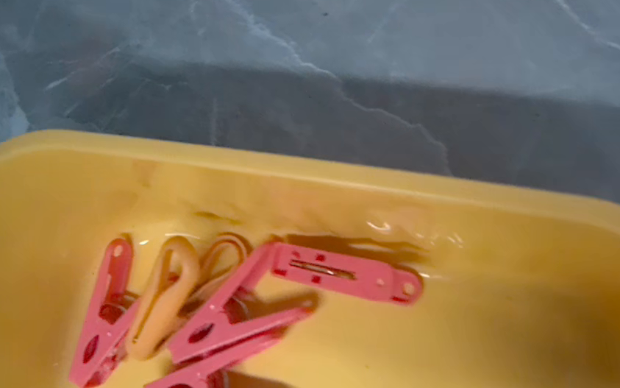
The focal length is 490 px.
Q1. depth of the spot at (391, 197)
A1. 5.0 in

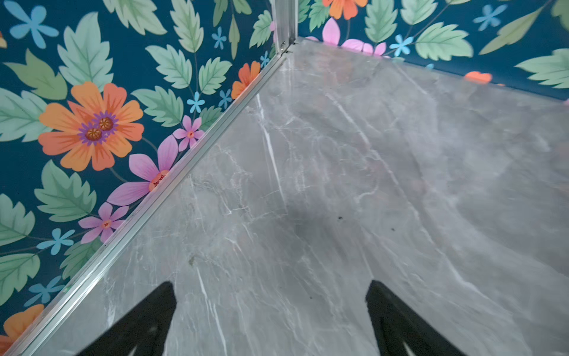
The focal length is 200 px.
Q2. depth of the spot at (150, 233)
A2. 9.9 in

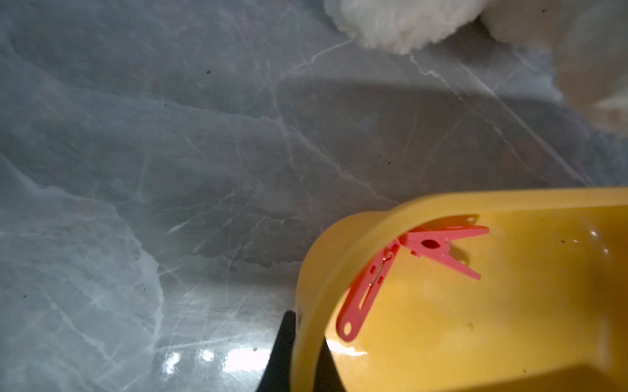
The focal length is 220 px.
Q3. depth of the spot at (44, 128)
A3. 4.5 in

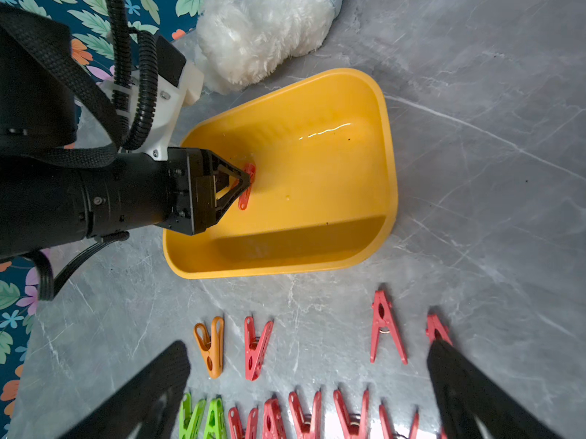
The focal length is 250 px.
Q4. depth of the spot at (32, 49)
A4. 3.9 in

